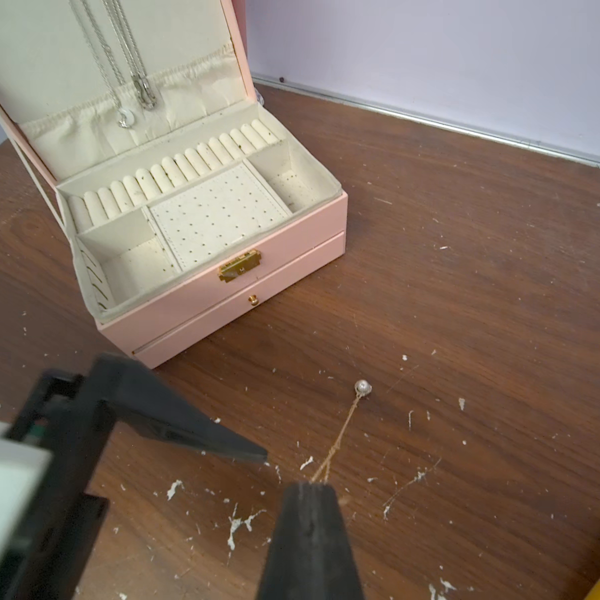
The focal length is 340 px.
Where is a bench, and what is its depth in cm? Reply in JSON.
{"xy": [529, 311], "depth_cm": 34.3}
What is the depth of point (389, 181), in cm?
45.0
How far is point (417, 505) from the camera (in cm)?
26.0
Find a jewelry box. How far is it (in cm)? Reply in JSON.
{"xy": [198, 309], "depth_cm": 30.6}
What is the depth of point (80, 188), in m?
0.347
